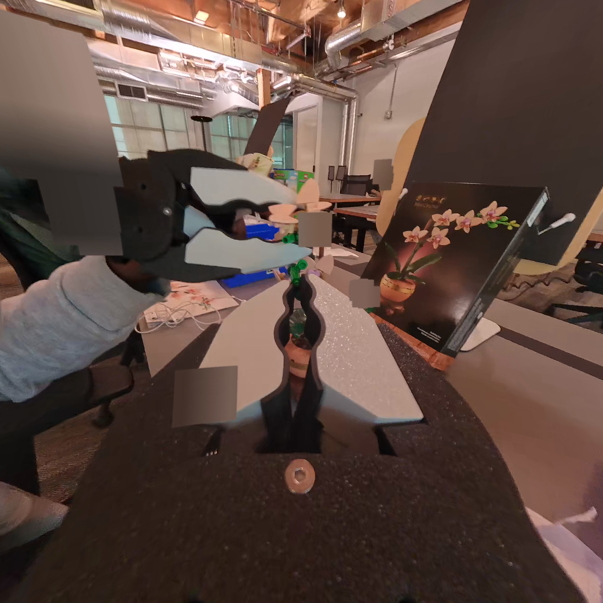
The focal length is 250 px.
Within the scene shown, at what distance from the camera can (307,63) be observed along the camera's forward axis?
4.770 m

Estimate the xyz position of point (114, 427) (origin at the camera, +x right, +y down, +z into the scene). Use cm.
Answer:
(-4.5, 3.0, 6.1)

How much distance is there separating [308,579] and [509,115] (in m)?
0.566

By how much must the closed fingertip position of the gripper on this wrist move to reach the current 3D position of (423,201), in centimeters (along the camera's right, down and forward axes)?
(20.3, -15.4, 27.4)

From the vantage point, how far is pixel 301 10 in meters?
3.697

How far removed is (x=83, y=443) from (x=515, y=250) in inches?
56.64

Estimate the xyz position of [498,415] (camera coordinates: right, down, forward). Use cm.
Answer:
(25.0, 14.4, 32.1)

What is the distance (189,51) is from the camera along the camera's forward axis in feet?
12.506

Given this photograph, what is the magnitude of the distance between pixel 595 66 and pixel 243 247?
19.61 inches

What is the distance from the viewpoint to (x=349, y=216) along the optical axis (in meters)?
2.541

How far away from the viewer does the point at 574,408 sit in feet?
1.096

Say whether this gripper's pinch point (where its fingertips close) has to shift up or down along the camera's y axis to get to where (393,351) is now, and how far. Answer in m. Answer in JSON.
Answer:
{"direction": "down", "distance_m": 0.027}

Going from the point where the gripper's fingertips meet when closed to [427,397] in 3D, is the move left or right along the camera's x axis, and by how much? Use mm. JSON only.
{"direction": "right", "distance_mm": 35}

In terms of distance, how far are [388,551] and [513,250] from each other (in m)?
0.399

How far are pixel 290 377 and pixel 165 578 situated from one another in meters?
0.296

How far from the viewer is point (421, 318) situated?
0.370 meters

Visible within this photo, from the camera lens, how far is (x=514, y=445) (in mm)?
285

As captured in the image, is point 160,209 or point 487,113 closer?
point 160,209

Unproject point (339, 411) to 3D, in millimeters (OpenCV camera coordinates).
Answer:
(10, 29, 67)

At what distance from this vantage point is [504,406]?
33.3cm

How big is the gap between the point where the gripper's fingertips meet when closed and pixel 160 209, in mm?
116

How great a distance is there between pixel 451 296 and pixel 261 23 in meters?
6.155

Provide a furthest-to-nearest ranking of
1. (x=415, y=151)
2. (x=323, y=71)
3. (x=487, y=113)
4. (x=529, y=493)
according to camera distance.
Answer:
(x=323, y=71)
(x=415, y=151)
(x=487, y=113)
(x=529, y=493)

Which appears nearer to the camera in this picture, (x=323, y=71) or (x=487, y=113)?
(x=487, y=113)

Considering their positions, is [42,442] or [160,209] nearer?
[160,209]

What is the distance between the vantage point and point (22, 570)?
0.868 ft

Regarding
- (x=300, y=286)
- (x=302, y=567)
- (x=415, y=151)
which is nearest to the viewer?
(x=302, y=567)
